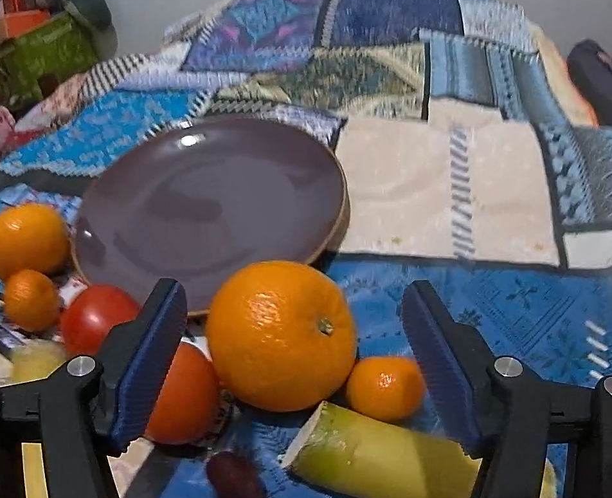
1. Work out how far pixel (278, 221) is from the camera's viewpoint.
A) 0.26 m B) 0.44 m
A
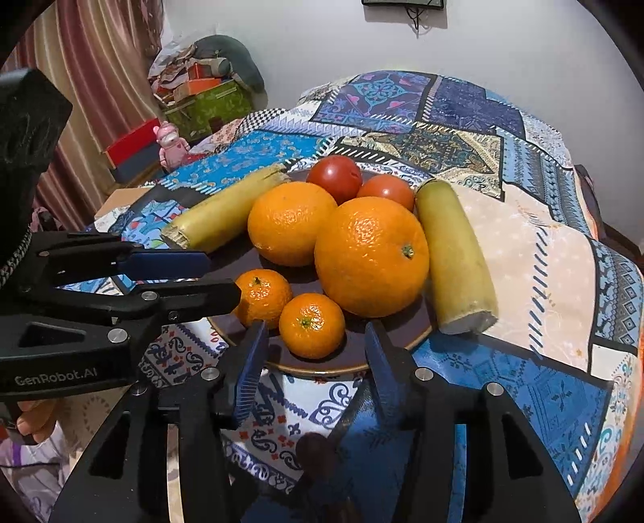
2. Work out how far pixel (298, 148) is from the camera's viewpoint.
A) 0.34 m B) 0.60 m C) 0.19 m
A
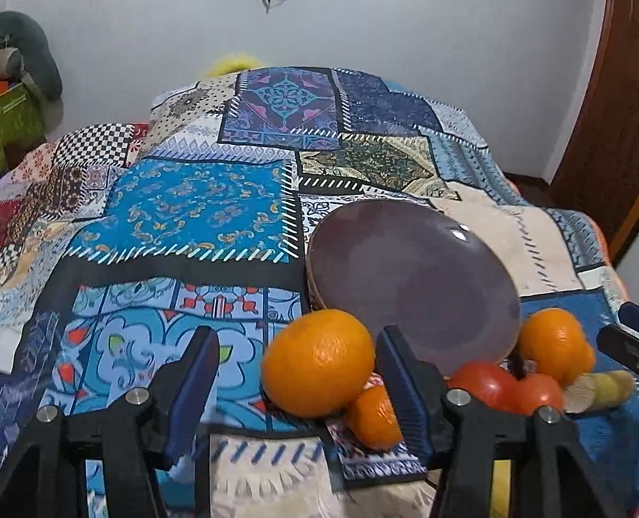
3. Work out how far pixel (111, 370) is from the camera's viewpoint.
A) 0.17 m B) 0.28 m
A
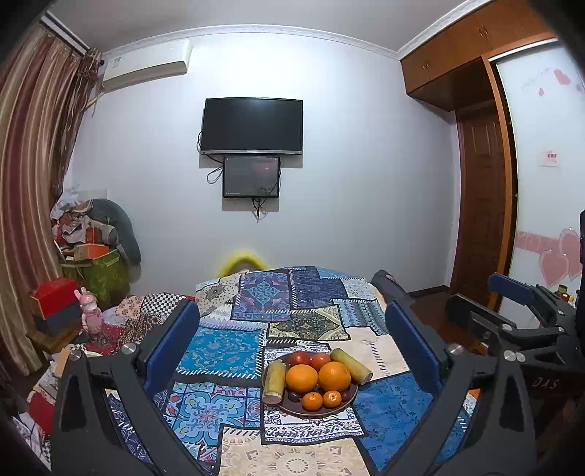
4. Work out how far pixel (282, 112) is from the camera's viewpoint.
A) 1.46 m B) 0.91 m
A
